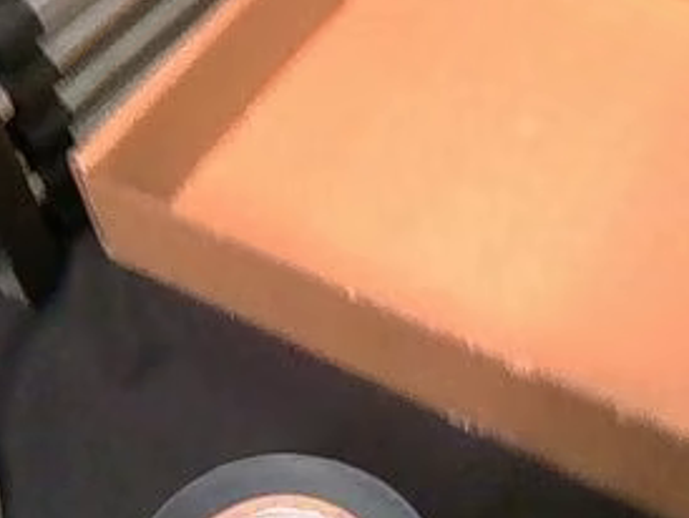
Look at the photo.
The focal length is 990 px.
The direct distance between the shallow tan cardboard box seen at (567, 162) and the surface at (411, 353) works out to 98 millimetres.
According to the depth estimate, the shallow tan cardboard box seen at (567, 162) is 302 millimetres from the camera.
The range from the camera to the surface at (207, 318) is 276 millimetres.
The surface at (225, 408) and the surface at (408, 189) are 89 millimetres apart.
